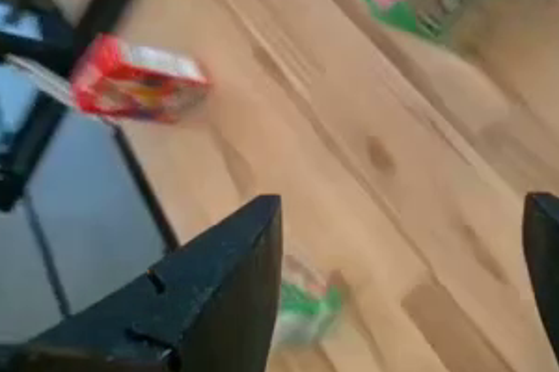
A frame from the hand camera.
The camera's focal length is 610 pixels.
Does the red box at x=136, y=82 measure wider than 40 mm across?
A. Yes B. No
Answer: A. Yes
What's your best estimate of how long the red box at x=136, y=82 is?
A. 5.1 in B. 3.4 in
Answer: A. 5.1 in
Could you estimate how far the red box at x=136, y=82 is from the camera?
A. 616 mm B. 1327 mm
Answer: A. 616 mm
